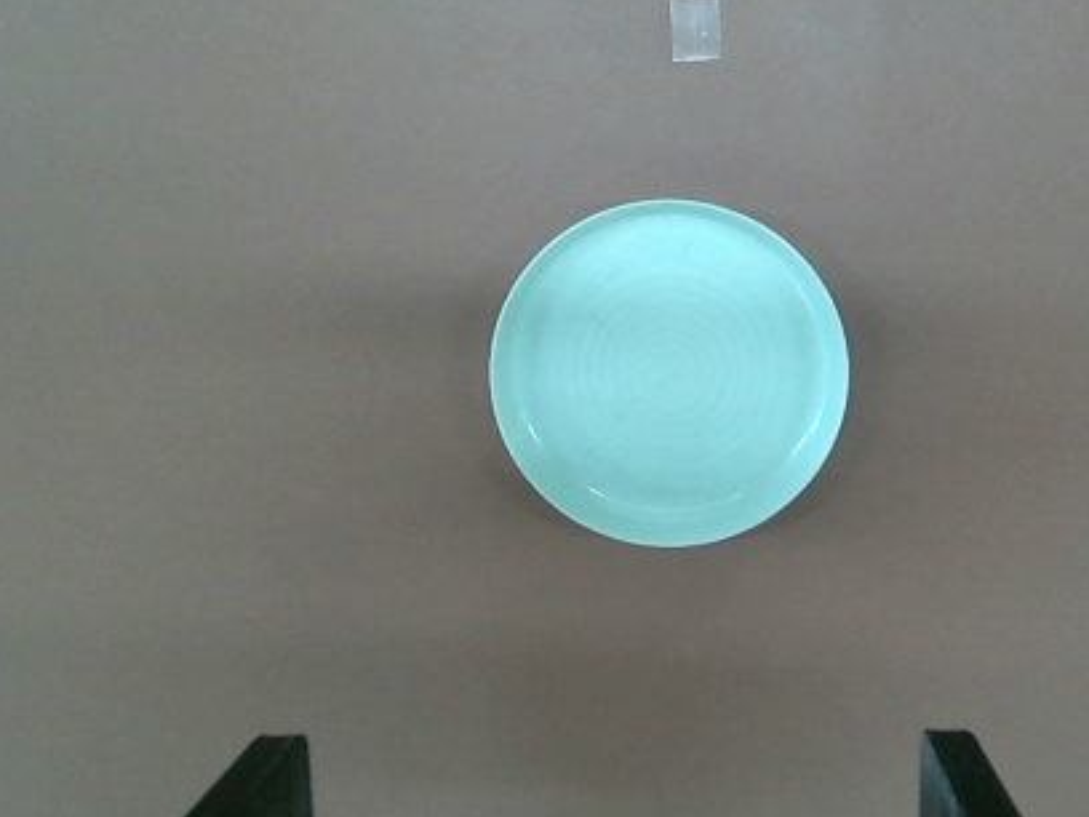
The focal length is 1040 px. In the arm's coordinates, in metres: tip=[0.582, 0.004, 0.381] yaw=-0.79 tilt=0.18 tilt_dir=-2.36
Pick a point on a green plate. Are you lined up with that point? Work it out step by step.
Green plate: pixel (668, 364)
Where the gripper would land: (660, 290)
Error right in the picture ≈ 0.003 m
Error up in the picture ≈ -0.040 m
Picture right, in the arm's axes = (cos(yaw), sin(yaw)) = (cos(-0.79), sin(-0.79)) = (0.704, -0.710)
Picture up, in the arm's axes = (-sin(yaw), cos(yaw)) = (0.710, 0.704)
Move = error right * picture right + error up * picture up = 0.003 * (0.704, -0.710) + (-0.040) * (0.710, 0.704) = (-0.026, -0.030) m
Target = tip + move = (0.582, 0.004) + (-0.026, -0.030) = (0.556, -0.026) m
Length of the move = sqrt((-0.026)^2 + (-0.030)^2) = 0.040 m
Lined up (within 0.02 m)? 0.040 >= 0.02, so no
